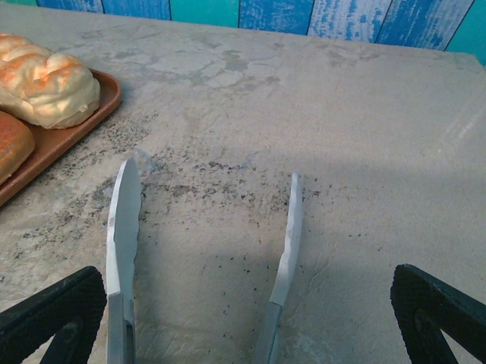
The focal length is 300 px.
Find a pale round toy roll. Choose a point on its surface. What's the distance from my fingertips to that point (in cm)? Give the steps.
Where the fingertips would meet: at (247, 281), depth: about 9.6 cm
Pale round toy roll: at (49, 90), depth: about 21.5 cm
Ahead = object depth - fingertip depth = 21.5 - 9.6 = 11.9 cm
Right of the fingertips: about -14.3 cm
Down from the fingertips: about -9.8 cm
Total distance = sqrt(ahead^2 + right^2 + down^2) = sqrt(11.9^2 + (-14.3)^2 + (-9.8)^2) = 21.0 cm
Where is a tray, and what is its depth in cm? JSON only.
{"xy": [53, 143], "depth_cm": 22.9}
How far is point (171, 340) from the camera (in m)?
0.153
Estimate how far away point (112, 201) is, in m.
0.166
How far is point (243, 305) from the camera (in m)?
0.167
